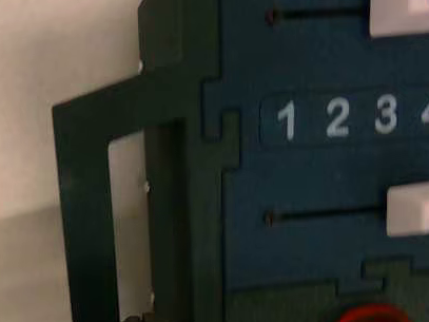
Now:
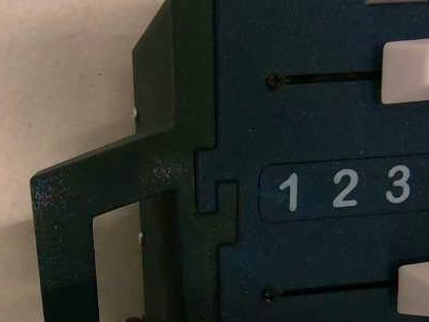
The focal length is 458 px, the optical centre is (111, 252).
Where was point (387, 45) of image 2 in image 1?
out of view
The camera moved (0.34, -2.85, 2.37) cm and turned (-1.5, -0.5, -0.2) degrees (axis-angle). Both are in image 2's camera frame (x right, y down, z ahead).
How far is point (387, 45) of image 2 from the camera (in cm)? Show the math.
Same point in image 1: out of view, so can't triangulate
Depth by eye ≈ 10.0 cm
